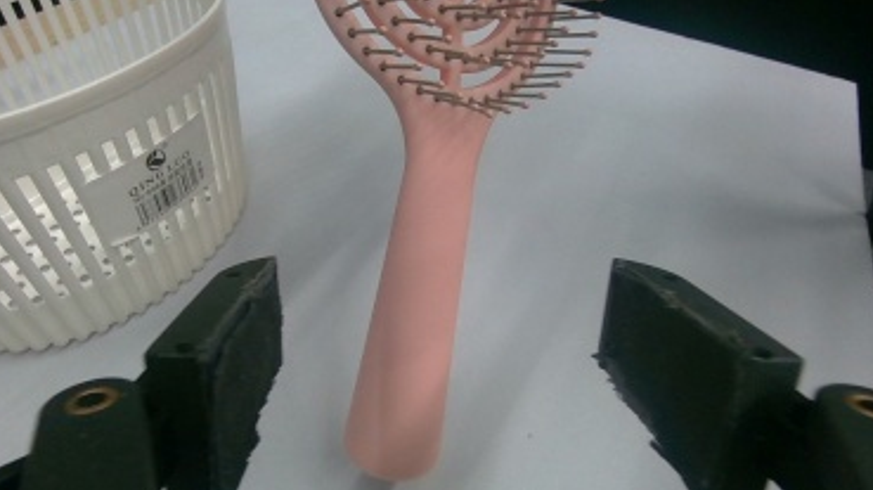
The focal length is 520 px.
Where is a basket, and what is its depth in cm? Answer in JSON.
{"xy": [72, 171], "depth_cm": 14.9}
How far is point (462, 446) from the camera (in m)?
0.190
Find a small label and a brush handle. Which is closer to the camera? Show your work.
Small label: at (140, 190), depth ~ 17.1 cm
Brush handle: at (398, 396), depth ~ 14.9 cm
Depths: 14.9 < 17.1
Closer to the camera: brush handle
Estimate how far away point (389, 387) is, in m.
0.149
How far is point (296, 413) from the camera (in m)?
0.193
